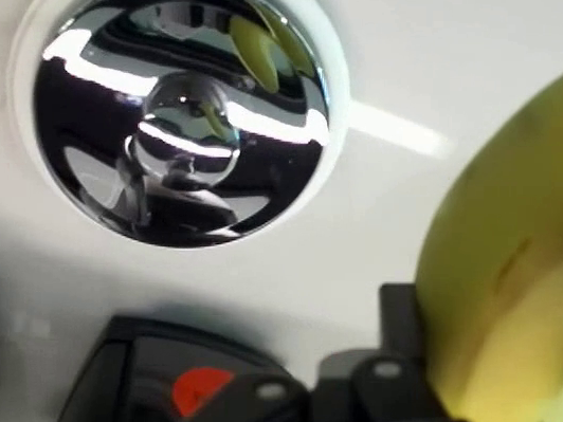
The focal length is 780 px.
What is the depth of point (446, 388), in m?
0.146
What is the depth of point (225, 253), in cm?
40.7
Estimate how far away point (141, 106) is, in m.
0.334
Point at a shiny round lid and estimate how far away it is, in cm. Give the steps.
Position in the image: (181, 95)
Edges: (33, 118), (327, 101)
Size in pixels = √((327 - 33)² + (118 - 101)²) = 294 px
Real size ≈ 12.7 cm
Distance = focal length × real size / size in pixels = 780 × 12.7 / 294 = 33.7 cm
